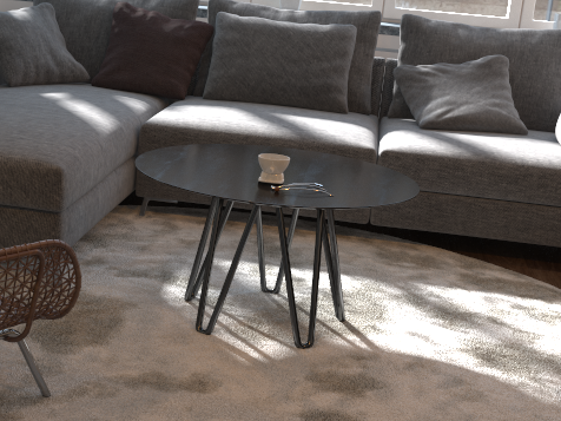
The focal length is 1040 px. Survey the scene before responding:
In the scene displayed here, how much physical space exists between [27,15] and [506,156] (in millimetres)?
2246

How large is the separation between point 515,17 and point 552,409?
121 inches

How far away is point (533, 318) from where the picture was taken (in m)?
3.51

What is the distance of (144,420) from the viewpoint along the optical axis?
245cm

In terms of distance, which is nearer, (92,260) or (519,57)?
(92,260)

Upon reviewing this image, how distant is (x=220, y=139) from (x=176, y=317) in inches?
46.3

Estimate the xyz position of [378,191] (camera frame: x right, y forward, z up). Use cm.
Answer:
(28, 300, 5)

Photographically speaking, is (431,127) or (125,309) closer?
(125,309)

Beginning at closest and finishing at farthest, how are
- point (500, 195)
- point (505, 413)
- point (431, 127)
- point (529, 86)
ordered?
1. point (505, 413)
2. point (500, 195)
3. point (431, 127)
4. point (529, 86)

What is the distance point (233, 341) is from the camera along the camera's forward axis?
300 centimetres

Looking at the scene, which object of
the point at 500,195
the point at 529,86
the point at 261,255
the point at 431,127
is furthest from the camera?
the point at 529,86

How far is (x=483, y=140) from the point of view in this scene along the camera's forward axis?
4.32 meters

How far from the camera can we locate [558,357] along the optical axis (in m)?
3.17

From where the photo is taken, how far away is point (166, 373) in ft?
8.94

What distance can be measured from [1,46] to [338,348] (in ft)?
7.78

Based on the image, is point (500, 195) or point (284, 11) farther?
point (284, 11)

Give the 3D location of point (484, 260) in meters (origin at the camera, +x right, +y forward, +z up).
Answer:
(0.81, 4.21, -0.20)

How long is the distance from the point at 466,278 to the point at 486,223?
1.08 ft

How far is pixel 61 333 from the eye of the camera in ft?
9.57

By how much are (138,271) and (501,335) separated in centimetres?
121

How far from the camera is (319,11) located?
499 centimetres

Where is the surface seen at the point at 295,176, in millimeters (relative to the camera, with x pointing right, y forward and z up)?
(42, 3094, 101)

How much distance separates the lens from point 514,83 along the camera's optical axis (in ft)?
15.7
